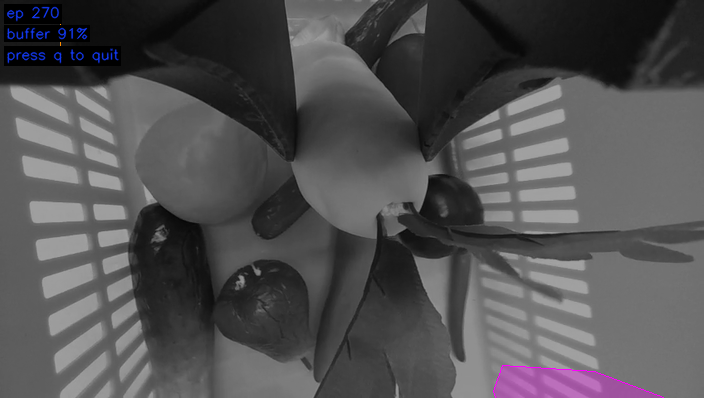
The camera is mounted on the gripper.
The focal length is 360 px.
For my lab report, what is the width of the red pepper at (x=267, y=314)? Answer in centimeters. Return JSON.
{"result_cm": 6.0}
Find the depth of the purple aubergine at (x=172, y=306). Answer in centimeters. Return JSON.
{"result_cm": 21.1}
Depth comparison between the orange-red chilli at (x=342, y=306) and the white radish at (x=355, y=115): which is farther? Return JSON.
{"result": "orange-red chilli"}
